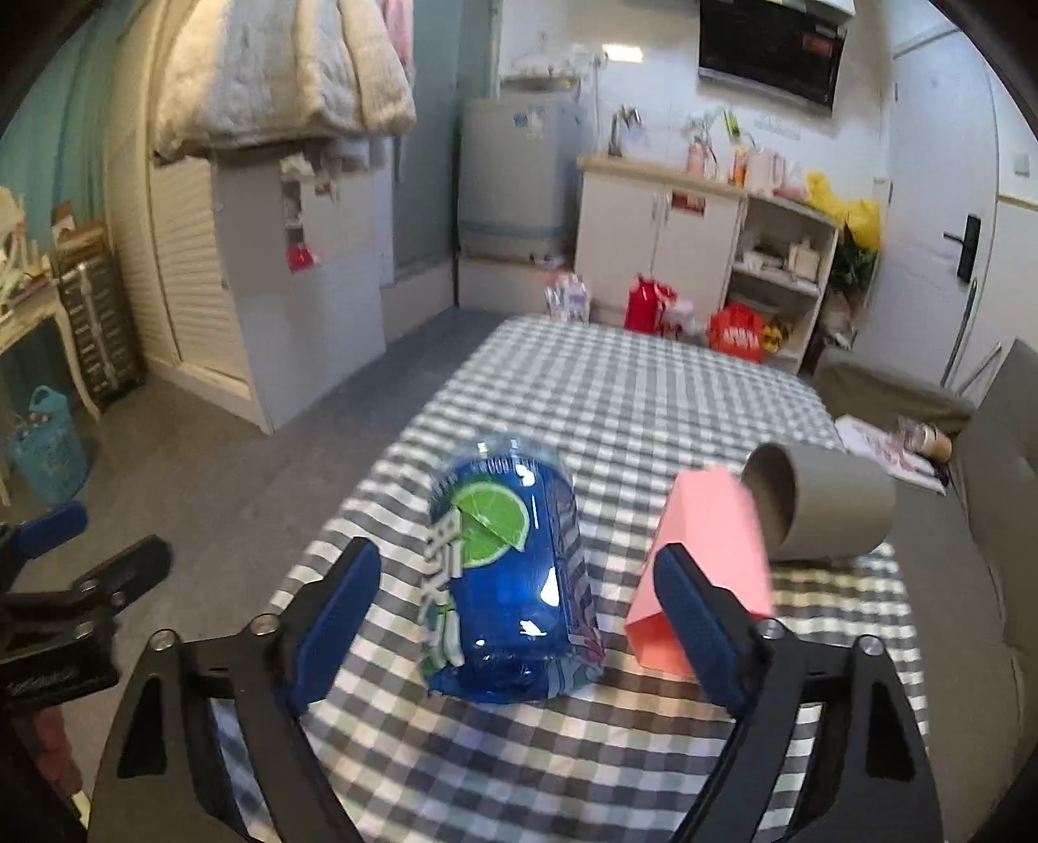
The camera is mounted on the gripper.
Operator: More than 2 inches wide: is that true of the lime label?
Robot: Nope
Operator: From where this photo was taken, how far away is the grey cylindrical cup in inches? Leave out the unit.
Robot: 6.6
Operator: How far from the lime label seen at (x=495, y=519) is the grey cylindrical cup seen at (x=823, y=504) in inches? Leave out the unit.
Robot: 6.9
